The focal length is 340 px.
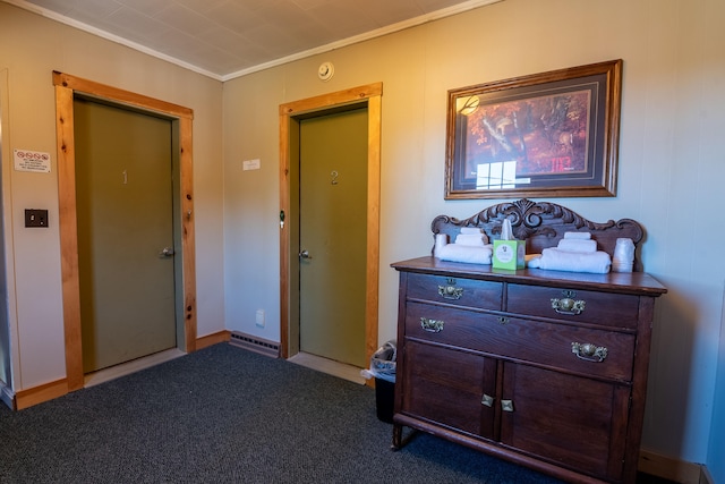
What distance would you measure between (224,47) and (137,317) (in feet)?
7.47

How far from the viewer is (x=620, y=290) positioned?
1240 millimetres

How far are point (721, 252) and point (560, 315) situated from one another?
846 mm

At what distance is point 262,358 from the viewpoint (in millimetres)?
2920

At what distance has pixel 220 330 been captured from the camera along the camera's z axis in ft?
10.8

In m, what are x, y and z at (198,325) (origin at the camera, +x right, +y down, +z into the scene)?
(-1.49, 0.76, 3.09)

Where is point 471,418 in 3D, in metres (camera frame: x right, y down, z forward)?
(0.50, 0.81, 1.56)

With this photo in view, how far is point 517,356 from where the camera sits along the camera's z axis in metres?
1.45

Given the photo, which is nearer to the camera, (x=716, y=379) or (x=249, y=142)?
(x=716, y=379)

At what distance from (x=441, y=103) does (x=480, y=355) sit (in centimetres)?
150

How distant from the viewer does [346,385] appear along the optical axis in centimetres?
247

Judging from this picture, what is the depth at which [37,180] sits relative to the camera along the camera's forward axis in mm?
2137

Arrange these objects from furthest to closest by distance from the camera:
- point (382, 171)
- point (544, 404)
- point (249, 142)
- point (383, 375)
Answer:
point (249, 142), point (382, 171), point (383, 375), point (544, 404)

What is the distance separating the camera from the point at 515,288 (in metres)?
1.44

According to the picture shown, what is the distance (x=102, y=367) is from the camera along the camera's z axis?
8.61 feet

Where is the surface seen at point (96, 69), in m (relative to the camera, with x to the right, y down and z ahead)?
(-1.87, -1.21, 2.38)

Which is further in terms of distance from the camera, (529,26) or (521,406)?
(529,26)

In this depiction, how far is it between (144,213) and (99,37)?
1272 millimetres

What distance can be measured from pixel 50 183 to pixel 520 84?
9.66 ft

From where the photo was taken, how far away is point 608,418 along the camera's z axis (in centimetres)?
130

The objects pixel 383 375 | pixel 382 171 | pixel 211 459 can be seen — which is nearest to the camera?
pixel 211 459

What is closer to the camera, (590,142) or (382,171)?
(590,142)

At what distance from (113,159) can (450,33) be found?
2.59 m
